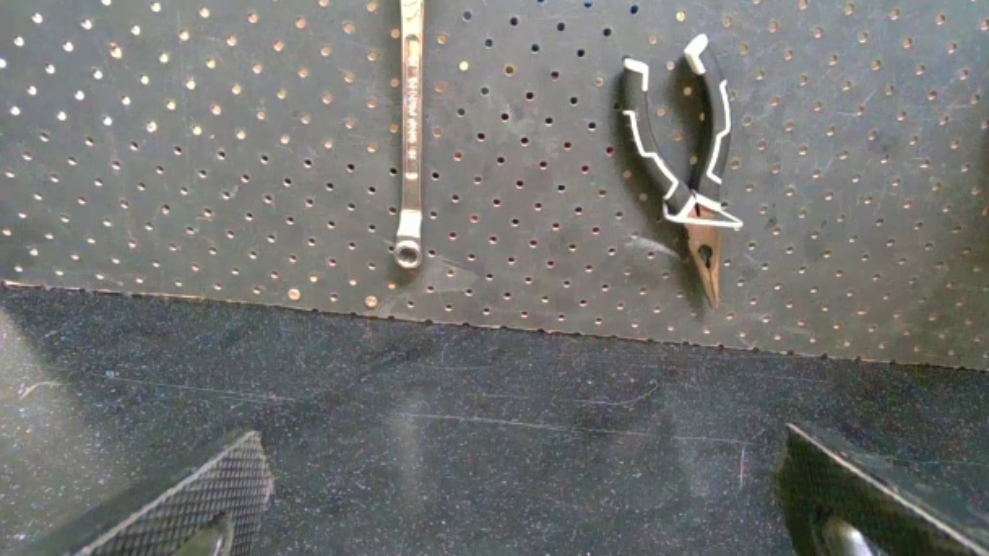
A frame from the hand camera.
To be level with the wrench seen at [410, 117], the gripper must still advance 22.8 cm.
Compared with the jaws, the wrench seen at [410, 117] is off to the left.
